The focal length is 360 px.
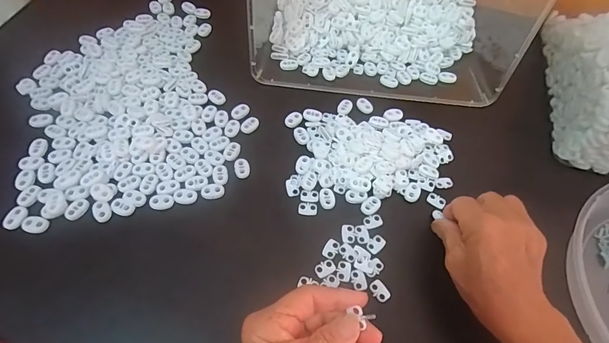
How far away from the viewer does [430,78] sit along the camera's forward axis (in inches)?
17.99

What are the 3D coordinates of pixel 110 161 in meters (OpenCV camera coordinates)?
(-0.198, -0.010, 0.367)

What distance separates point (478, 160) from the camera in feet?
1.331

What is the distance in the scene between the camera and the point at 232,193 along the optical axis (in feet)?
1.197

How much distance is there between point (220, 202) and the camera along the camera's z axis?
0.359 meters

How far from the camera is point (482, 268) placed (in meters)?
0.271

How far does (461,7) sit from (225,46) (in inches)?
12.45

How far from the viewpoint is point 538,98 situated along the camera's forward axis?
454 mm

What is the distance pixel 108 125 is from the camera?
1.285 ft

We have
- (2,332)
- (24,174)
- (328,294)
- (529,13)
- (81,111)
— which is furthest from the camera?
(529,13)

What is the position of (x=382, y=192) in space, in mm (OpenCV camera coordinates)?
(79, 22, 366)

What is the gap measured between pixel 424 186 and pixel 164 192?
26.7 cm

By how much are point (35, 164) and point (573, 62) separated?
0.596m

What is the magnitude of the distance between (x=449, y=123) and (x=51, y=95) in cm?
46.4

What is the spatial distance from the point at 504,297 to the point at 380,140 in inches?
7.46

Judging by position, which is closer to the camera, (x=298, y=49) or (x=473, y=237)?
(x=473, y=237)

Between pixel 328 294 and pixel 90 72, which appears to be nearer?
pixel 328 294

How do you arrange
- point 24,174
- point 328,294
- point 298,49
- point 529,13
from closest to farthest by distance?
1. point 328,294
2. point 24,174
3. point 298,49
4. point 529,13

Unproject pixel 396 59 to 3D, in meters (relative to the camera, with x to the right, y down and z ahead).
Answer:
(0.119, -0.145, 0.465)

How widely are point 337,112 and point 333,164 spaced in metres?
0.078

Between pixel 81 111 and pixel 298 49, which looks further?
pixel 298 49

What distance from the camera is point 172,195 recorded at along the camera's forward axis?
1.168 feet

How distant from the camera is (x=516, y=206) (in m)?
0.308
